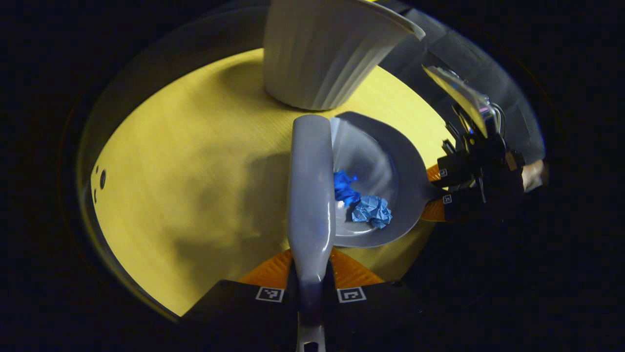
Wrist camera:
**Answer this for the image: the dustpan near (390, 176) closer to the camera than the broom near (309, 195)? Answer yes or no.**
No

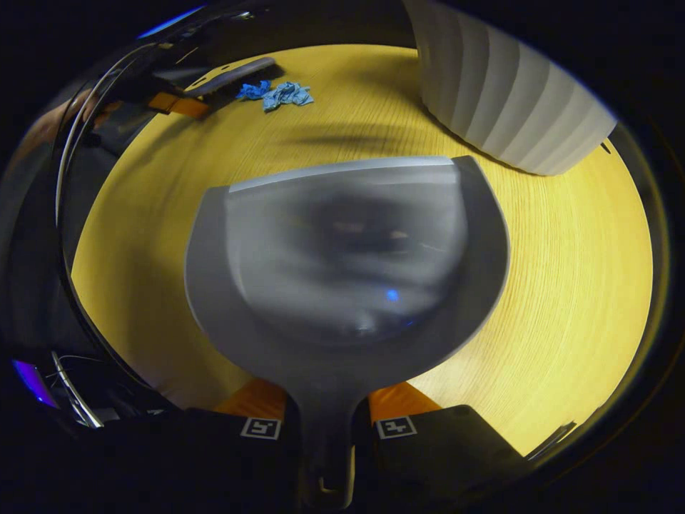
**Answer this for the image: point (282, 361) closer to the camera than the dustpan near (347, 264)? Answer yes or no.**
Yes

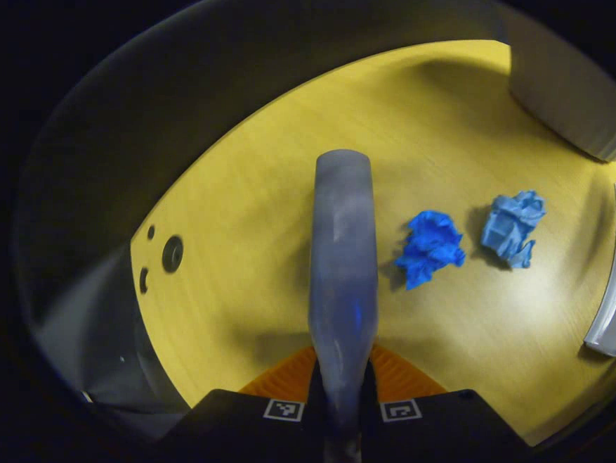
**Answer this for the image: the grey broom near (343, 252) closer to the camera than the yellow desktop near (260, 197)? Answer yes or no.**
Yes

